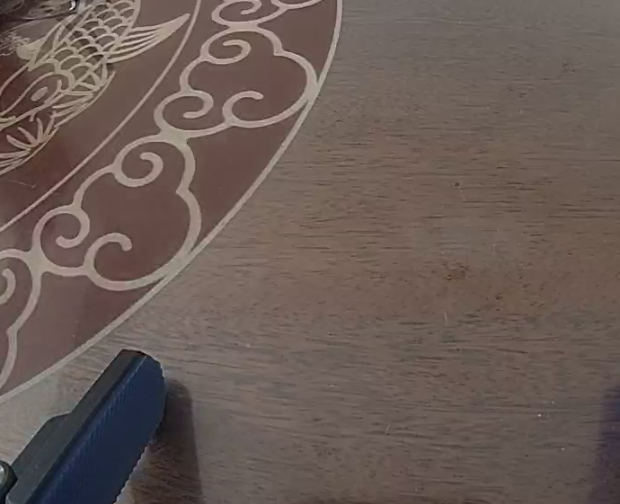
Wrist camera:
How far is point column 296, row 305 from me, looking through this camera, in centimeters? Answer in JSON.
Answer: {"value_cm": 12.9}
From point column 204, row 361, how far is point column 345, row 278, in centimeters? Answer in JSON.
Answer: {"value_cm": 3.8}
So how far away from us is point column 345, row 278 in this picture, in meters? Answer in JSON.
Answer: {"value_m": 0.131}
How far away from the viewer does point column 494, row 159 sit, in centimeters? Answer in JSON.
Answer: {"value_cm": 14.4}
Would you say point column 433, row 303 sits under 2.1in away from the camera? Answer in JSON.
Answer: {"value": false}
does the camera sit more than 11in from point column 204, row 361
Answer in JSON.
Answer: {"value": false}
